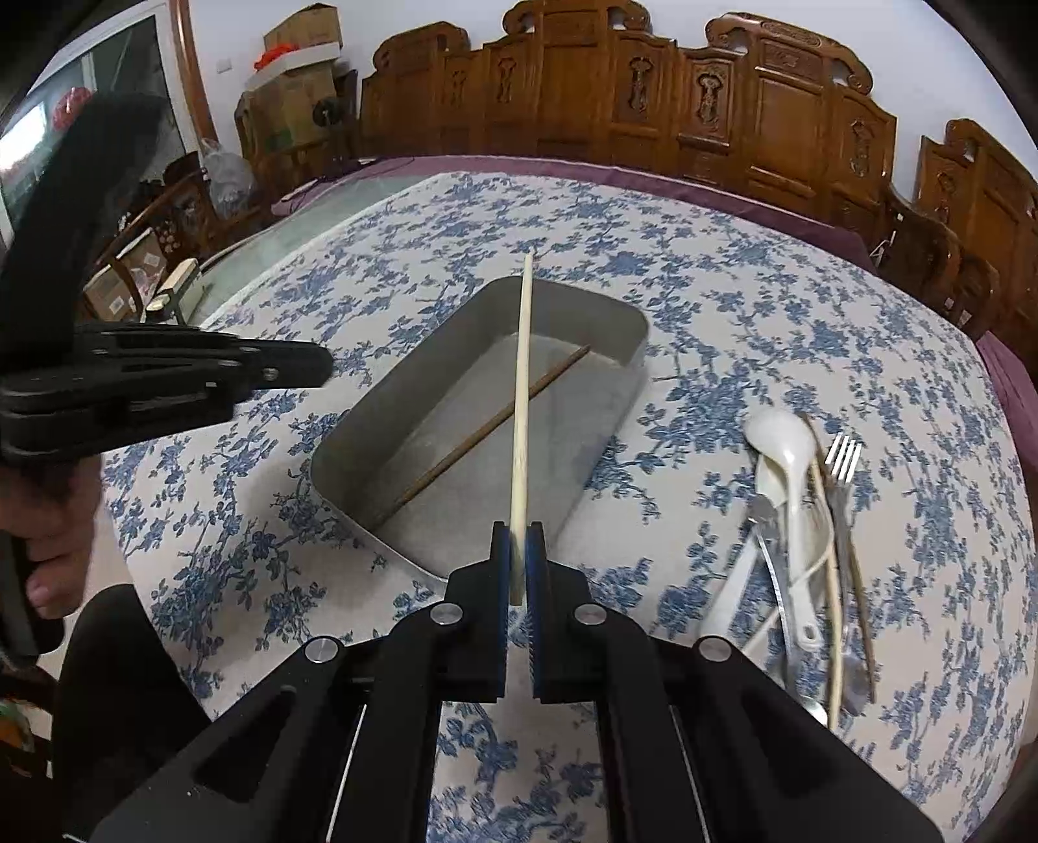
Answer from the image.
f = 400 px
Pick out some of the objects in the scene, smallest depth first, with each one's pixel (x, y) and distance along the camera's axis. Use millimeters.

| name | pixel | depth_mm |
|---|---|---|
| white plastic spoon | [718, 620] | 170 |
| silver metal spoon | [762, 513] | 188 |
| white plastic spoon | [769, 480] | 213 |
| white plastic spoon | [778, 434] | 217 |
| gray metal tray | [462, 374] | 292 |
| clear plastic bag | [232, 185] | 1158 |

